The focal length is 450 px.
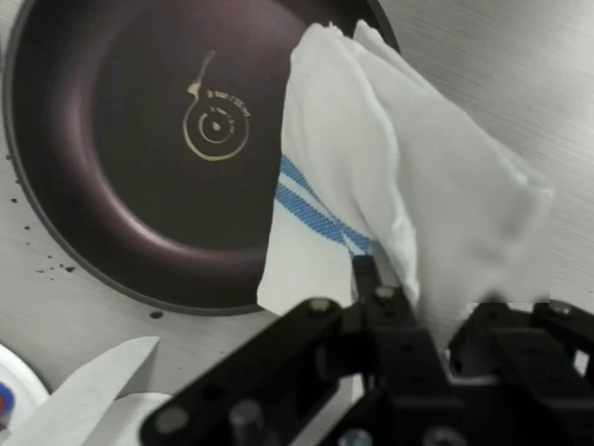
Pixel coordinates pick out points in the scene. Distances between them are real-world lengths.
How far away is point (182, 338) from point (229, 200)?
148 millimetres

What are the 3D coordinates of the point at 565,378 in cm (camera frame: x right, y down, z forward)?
(5.3, 3.1, 8.7)

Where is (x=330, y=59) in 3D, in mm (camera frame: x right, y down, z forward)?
(12, -58, 162)

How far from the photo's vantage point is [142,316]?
17.86 inches

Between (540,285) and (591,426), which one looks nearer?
(591,426)

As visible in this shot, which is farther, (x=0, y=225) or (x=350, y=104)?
(x=0, y=225)

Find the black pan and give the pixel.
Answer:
(141, 155)

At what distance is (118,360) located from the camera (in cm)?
41.1

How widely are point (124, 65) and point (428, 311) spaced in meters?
0.369

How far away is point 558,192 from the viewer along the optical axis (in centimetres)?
39.9

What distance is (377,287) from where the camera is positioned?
13.2cm

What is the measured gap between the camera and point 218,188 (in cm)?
42.1

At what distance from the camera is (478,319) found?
116 mm

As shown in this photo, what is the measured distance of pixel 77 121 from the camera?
1.352 ft

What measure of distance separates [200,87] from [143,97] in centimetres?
5.2

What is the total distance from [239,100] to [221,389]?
347mm

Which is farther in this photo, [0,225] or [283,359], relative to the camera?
[0,225]

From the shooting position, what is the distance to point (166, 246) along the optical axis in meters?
0.427
